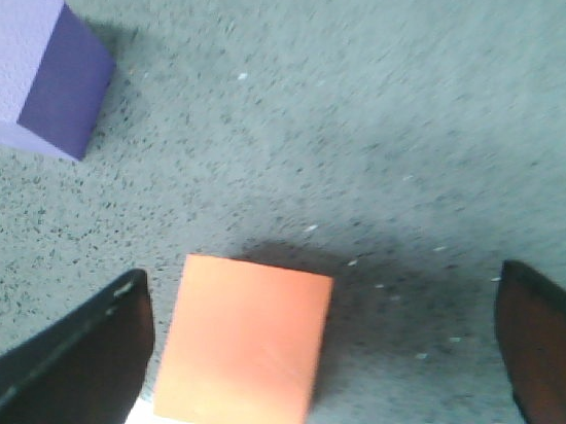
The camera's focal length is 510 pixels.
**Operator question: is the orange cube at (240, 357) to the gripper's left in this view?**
yep

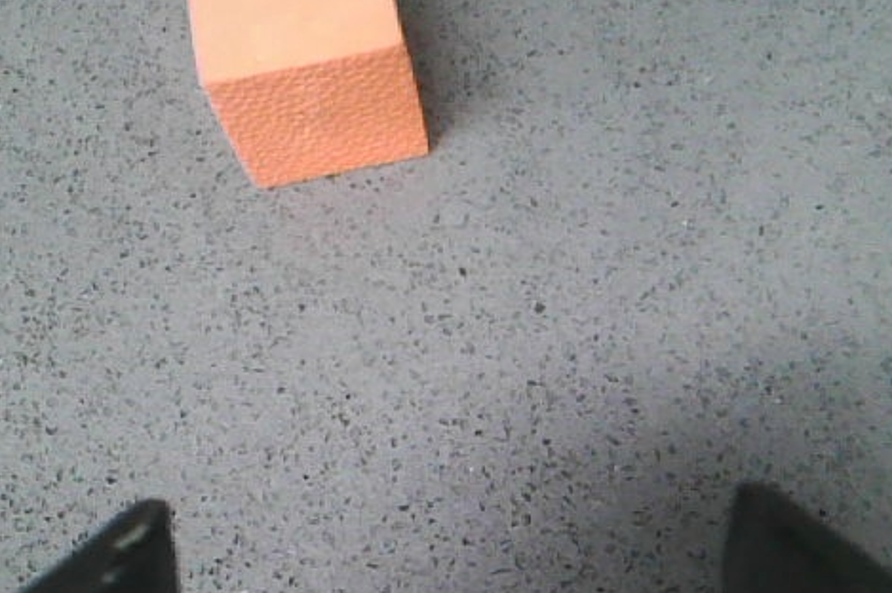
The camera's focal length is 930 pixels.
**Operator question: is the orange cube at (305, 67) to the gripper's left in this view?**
yep

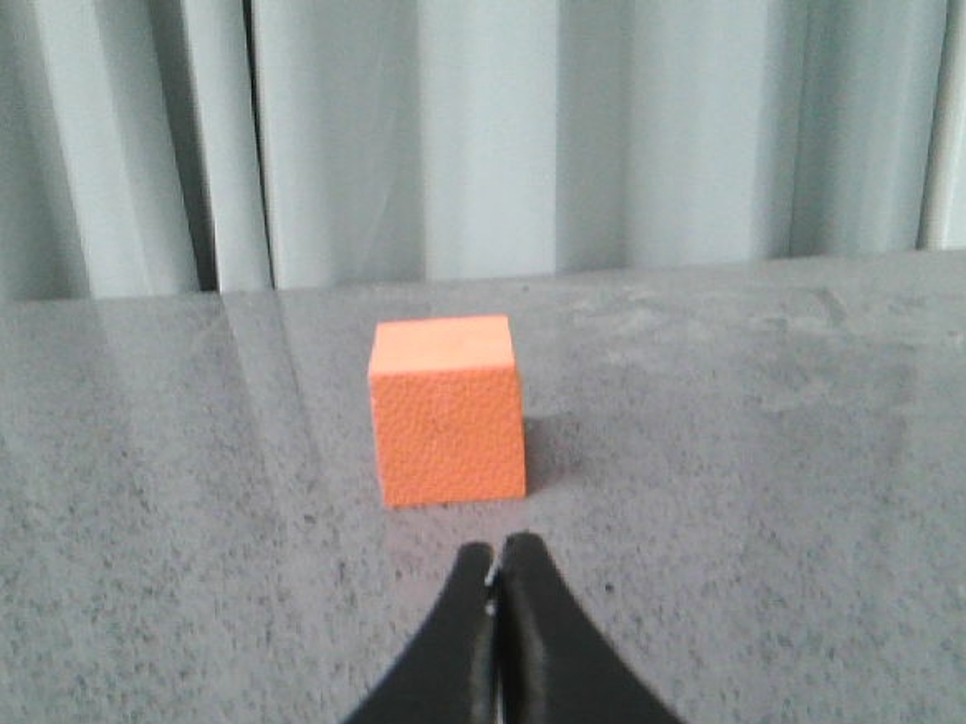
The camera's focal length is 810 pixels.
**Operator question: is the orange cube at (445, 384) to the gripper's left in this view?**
yep

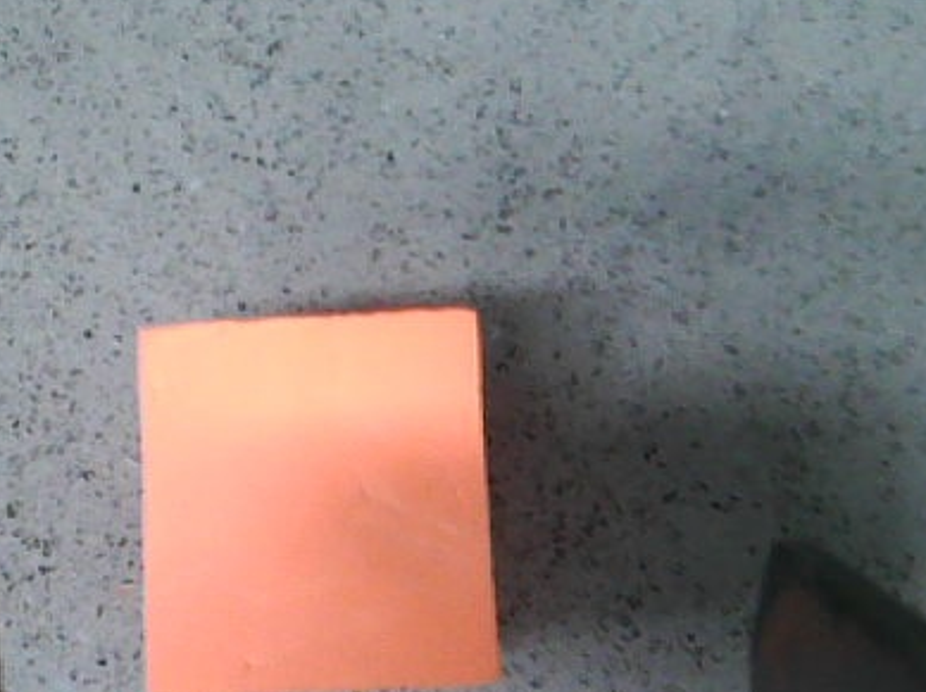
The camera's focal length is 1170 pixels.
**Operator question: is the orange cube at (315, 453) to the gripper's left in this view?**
yep

